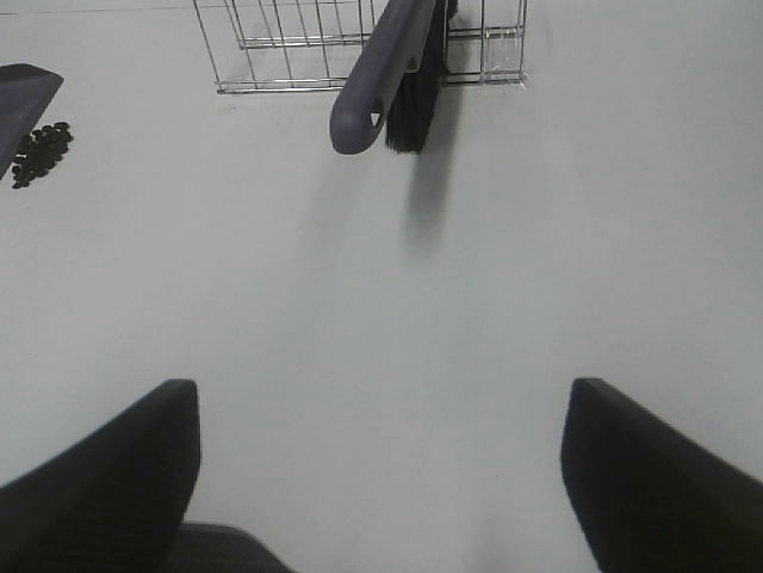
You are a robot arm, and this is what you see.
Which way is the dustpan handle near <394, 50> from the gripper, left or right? Hmm, right.
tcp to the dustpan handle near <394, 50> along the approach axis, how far It's 28.6 centimetres.
